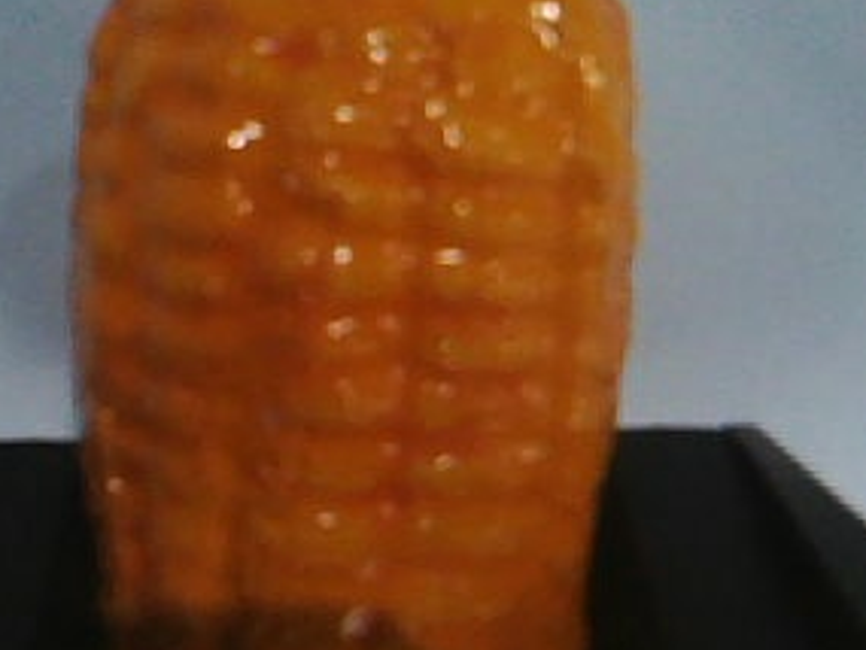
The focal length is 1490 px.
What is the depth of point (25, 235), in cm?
15.3
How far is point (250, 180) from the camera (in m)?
0.10
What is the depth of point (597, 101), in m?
0.10
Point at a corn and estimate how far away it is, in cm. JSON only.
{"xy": [360, 126], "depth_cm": 9.6}
